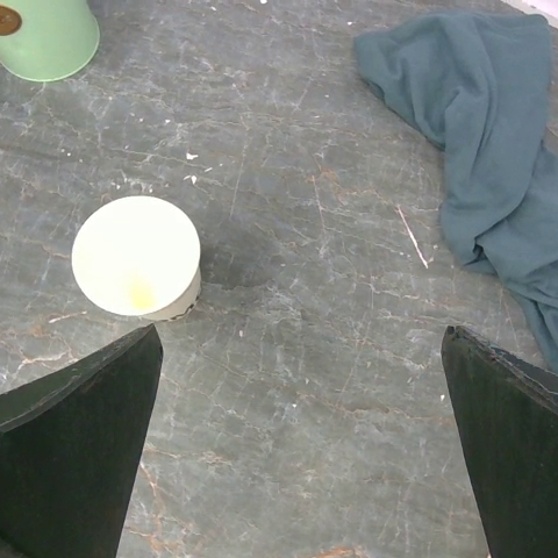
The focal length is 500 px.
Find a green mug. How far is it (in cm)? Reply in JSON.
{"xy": [38, 34], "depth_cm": 45.2}
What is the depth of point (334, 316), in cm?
46.5
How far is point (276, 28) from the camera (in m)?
0.541
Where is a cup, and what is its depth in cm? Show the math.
Location: (135, 249)
Edges: (72, 258), (199, 258)
Apparent size = 199 - 72 = 127 px
Real size ≈ 8.8 cm
Depth = focal length · real size / apparent size = 500 · 8.8 / 127 = 34.6 cm
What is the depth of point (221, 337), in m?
0.454
